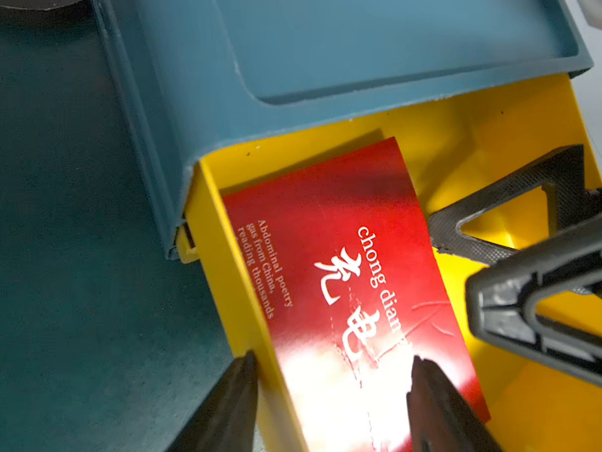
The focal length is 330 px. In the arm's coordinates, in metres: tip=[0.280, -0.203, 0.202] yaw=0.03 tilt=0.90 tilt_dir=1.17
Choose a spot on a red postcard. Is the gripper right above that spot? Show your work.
Red postcard: pixel (329, 227)
Going straight down, the gripper lands at: (301, 366)
Offset right in the image ≈ 0.008 m
Offset up in the image ≈ 0.047 m
Image right, in the arm's axes = (cos(yaw), sin(yaw)) = (cos(0.03), sin(0.03)) = (1.000, 0.030)
Image up, in the arm's axes = (-sin(yaw), cos(yaw)) = (-0.030, 1.000)
Move = offset right · image right + offset up · image up = 0.008 · (1.000, 0.030) + 0.047 · (-0.030, 1.000) = (0.007, 0.047) m
New position = tip + move = (0.280, -0.203) + (0.007, 0.047) = (0.287, -0.156) m
Length of the move = √(0.007² + 0.047²) = 0.048 m
Lined up (within 0.02 m)? 0.048 ≥ 0.02, so no
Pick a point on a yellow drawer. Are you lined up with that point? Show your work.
Yellow drawer: pixel (577, 436)
Going straight down, the gripper lands at: (301, 366)
Offset right in the image ≈ 0.158 m
Offset up in the image ≈ -0.042 m
Image right, in the arm's axes = (cos(yaw), sin(yaw)) = (cos(0.03), sin(0.03)) = (1.000, 0.030)
Image up, in the arm's axes = (-sin(yaw), cos(yaw)) = (-0.030, 1.000)
Move = offset right · image right + offset up · image up = 0.158 · (1.000, 0.030) + (-0.042) · (-0.030, 1.000) = (0.159, -0.037) m
New position = tip + move = (0.280, -0.203) + (0.159, -0.037) = (0.439, -0.240) m
Length of the move = √(0.159² + (-0.037)²) = 0.163 m
Lined up (within 0.02 m)? 0.163 ≥ 0.02, so no
